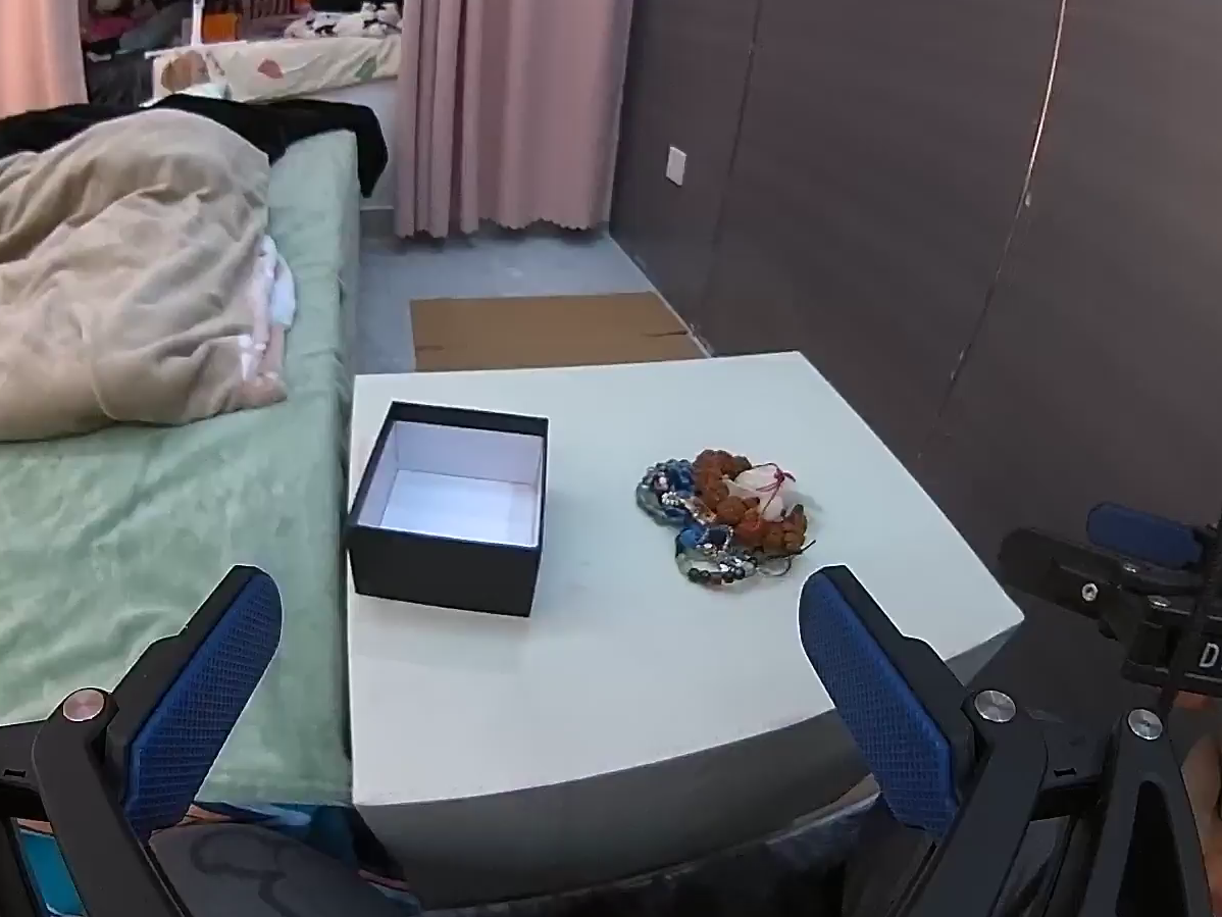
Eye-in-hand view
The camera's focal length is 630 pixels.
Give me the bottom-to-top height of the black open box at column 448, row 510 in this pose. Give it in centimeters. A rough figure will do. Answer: 6 cm
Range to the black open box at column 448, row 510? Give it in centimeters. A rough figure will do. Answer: 41 cm
